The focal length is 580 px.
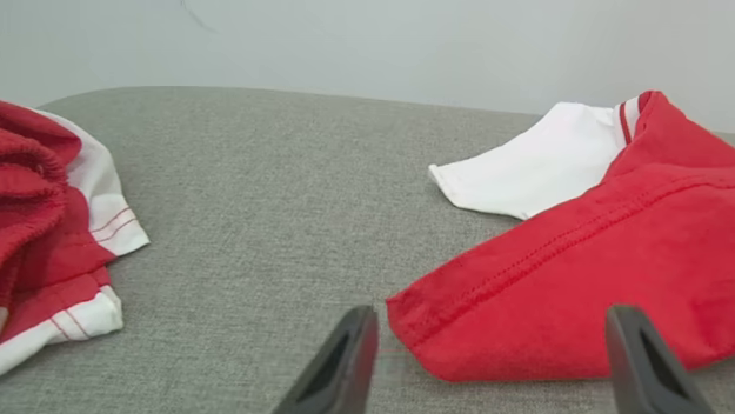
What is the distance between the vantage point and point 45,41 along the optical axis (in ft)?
2.02

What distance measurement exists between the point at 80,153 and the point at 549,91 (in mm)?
407

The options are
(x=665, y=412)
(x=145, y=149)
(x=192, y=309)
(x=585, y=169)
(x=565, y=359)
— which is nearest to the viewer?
(x=665, y=412)

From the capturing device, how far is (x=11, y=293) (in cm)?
21.6

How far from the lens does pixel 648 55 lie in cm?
51.7

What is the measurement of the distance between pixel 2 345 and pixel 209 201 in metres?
0.10

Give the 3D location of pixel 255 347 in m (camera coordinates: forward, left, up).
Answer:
(0.201, 0.038, -0.048)

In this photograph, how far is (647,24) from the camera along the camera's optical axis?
19.87 inches

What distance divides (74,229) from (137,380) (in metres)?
0.07

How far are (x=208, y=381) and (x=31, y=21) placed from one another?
0.54 meters

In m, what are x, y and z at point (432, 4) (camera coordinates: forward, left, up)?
(0.533, -0.058, 0.181)

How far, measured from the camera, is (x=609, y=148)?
294 mm

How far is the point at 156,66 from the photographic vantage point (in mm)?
606

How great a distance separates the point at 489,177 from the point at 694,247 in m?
0.11

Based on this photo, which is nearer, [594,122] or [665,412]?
[665,412]

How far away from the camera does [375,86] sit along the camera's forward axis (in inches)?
22.70

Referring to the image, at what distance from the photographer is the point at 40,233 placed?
0.22 metres

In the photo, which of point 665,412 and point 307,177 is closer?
point 665,412

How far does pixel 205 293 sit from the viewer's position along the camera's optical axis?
22.5cm

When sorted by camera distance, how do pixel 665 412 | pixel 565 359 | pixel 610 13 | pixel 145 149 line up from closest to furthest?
pixel 665 412, pixel 565 359, pixel 145 149, pixel 610 13

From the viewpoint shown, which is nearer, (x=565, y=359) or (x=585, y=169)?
(x=565, y=359)

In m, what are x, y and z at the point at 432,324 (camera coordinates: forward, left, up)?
(0.179, -0.020, -0.037)

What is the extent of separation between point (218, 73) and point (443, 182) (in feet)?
1.26
